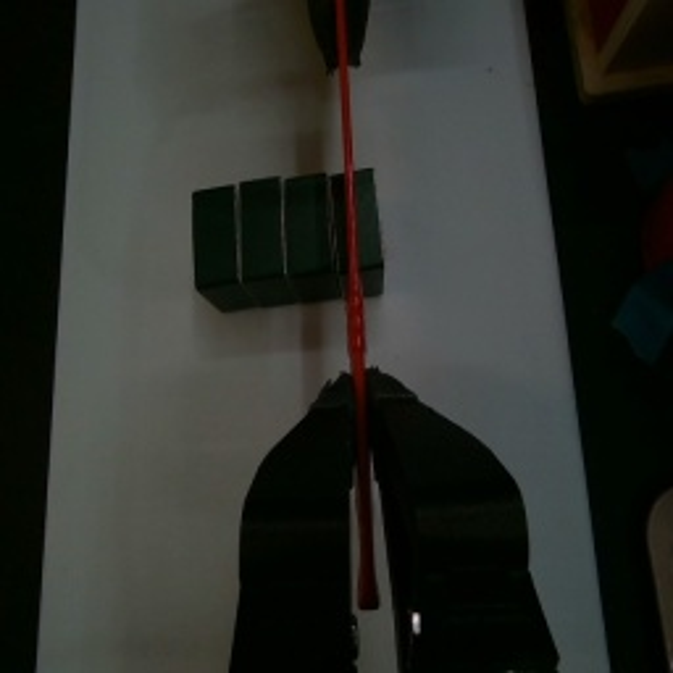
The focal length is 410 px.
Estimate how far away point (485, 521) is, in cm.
7.2
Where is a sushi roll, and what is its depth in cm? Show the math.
Pixel: (274, 237)
Endpoints: (241, 245), (286, 240)
Apparent size = sqrt((286 - 241)**2 + (245 - 240)**2) = 45 px
Physical size ~ 2.0 cm
Distance = focal length * physical size / apparent size = 410 * 2.0 / 45 = 18.2 cm
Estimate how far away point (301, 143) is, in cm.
23.3
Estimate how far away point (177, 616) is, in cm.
19.9
